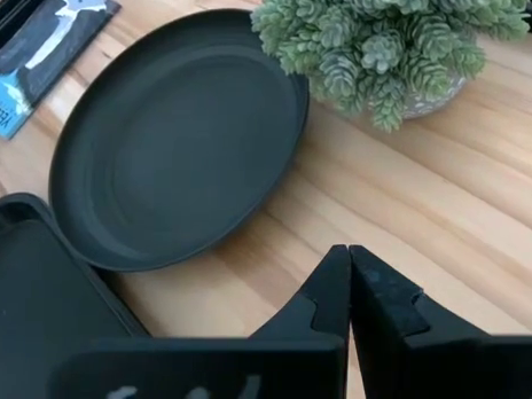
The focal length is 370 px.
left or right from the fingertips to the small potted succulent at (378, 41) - Right.
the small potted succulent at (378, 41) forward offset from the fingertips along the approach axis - 10 centimeters.
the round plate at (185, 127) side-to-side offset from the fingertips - Left 13 centimeters.
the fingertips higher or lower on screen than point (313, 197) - Lower.
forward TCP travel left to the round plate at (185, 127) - 25 centimeters.
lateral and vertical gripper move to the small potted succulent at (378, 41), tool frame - Right 2 centimeters, up 6 centimeters.
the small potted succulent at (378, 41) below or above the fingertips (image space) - Above.
